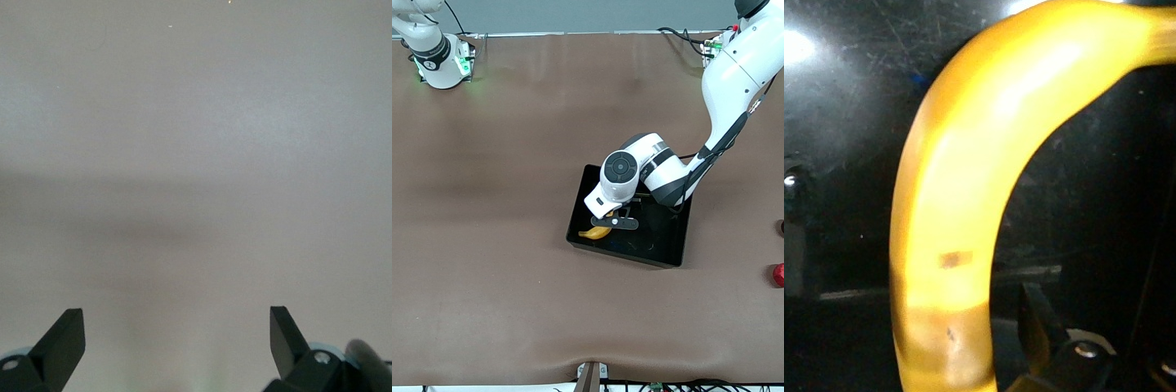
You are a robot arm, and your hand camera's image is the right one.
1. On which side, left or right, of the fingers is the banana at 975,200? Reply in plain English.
Going by the photo, right.
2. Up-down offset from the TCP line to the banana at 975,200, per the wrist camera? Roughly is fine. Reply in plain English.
That's 2 in up, gripper frame.
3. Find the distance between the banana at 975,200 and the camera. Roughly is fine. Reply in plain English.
I'd say 5 in.
